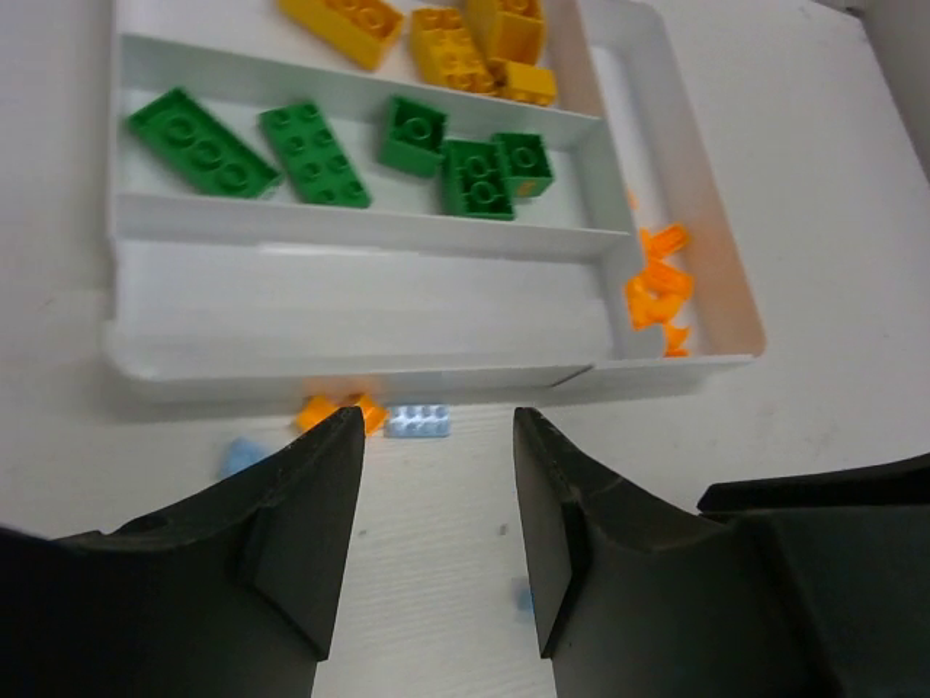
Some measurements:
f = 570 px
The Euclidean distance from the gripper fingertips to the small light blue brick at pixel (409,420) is 5.1 in.
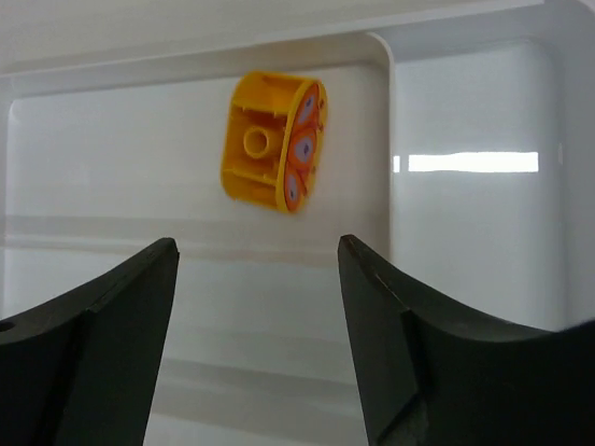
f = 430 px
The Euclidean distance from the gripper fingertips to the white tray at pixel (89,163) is 6.5 in.
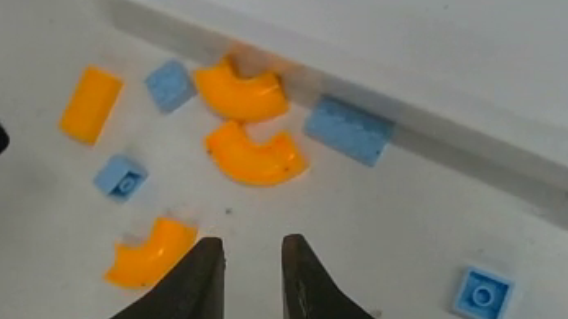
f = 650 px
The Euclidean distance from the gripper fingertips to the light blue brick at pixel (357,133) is 4.3 in.
